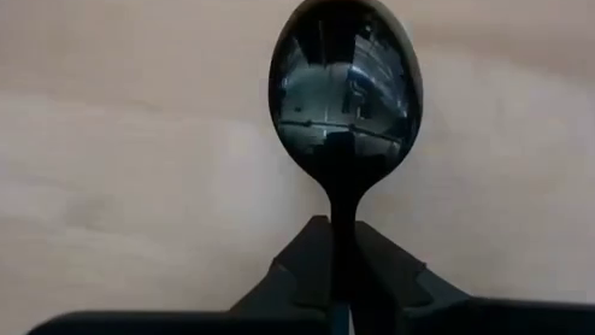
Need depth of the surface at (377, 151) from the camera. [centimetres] 9.6 cm.
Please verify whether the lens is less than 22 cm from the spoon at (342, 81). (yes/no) Yes.
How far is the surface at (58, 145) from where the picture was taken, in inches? 5.9 in.
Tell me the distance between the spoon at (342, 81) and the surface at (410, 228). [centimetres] 6.2 cm.
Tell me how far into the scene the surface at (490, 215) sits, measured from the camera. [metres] 0.130 m.
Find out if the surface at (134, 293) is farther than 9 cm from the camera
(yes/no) Yes.
